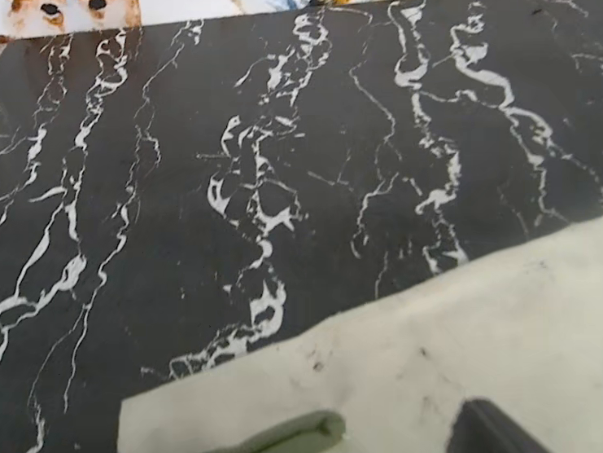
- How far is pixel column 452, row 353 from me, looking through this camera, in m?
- 0.237 m.
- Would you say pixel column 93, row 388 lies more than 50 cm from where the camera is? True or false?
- False.
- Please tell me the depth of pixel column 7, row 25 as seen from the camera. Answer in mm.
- 457 mm.
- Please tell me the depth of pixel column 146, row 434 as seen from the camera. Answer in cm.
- 21.9 cm.
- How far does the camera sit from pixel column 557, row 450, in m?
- 0.218 m.
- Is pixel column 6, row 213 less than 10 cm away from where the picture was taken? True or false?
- False.
